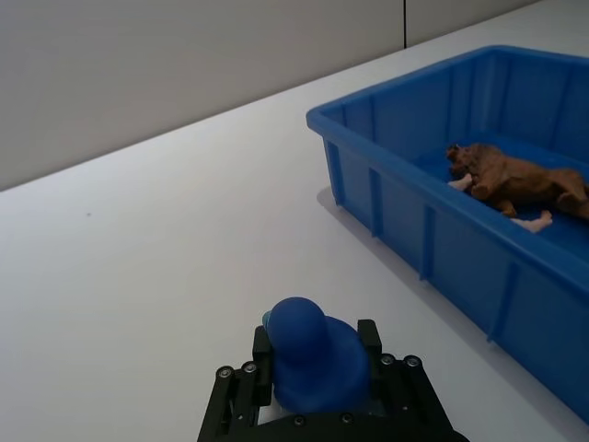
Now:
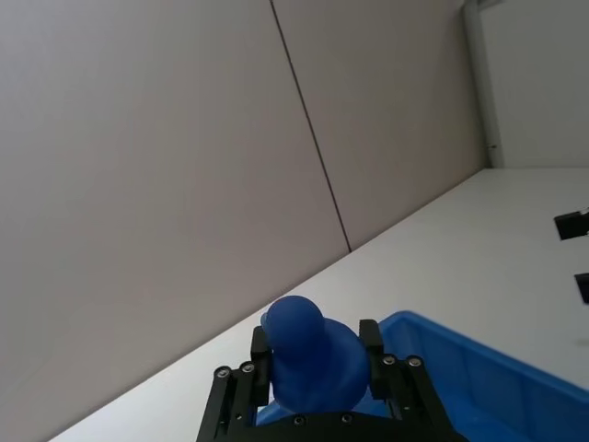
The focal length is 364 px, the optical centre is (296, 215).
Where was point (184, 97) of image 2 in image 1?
out of view
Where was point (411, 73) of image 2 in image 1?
out of view
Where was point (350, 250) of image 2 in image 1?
[405, 45]
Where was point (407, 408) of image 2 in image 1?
on the gripper
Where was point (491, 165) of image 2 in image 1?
out of view
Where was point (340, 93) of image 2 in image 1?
out of view
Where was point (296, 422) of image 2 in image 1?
on the gripper
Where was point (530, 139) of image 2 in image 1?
out of view
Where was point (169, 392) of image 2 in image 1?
[201, 133]
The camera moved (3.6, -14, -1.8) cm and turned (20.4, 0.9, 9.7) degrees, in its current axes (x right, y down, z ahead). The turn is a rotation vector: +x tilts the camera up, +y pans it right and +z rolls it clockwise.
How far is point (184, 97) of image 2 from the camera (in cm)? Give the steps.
In image 1: out of view, so can't triangulate
Estimated depth ≈ 49.1 cm
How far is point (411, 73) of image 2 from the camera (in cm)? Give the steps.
In image 1: out of view, so can't triangulate
Estimated depth ≈ 70.3 cm
